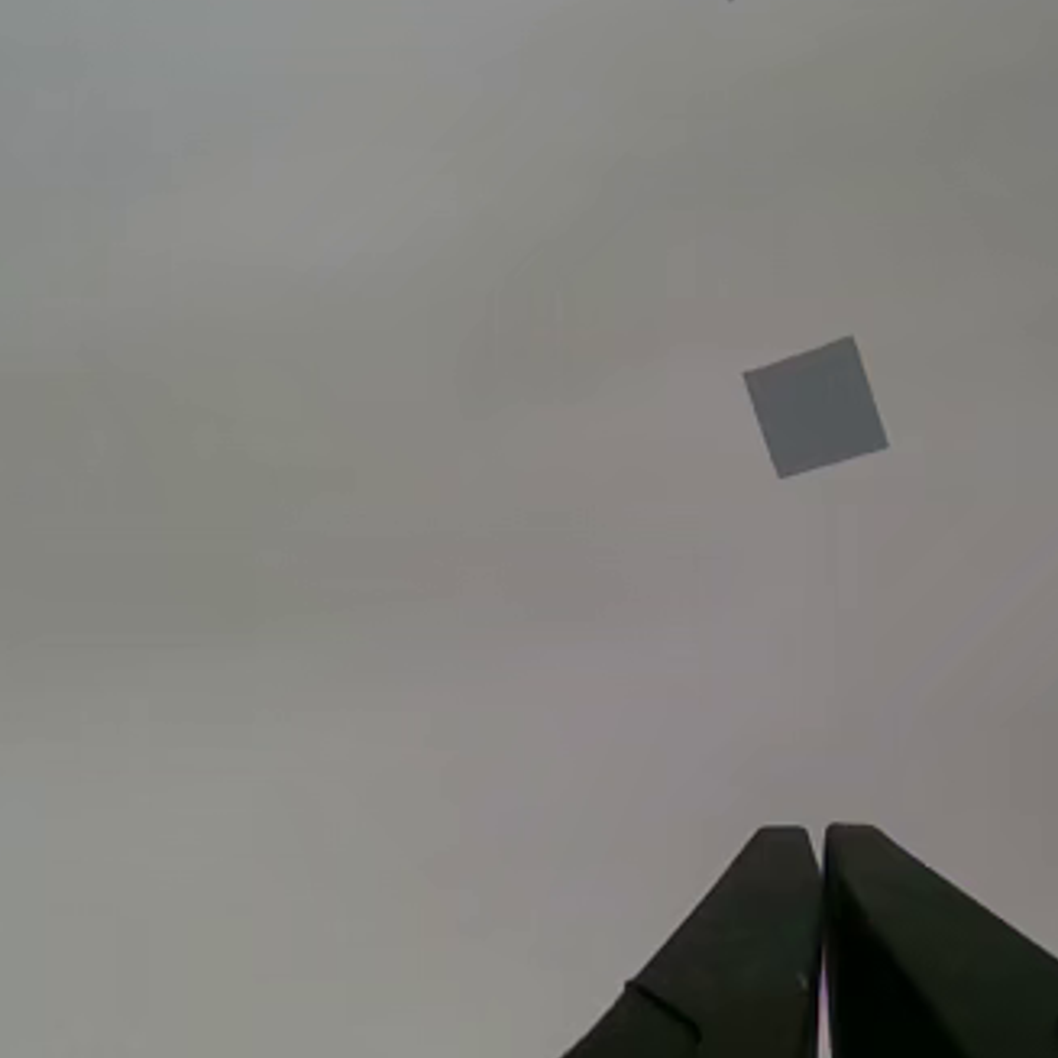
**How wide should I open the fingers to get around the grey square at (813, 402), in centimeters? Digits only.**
2.3

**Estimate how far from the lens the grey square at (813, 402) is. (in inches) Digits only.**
9.9

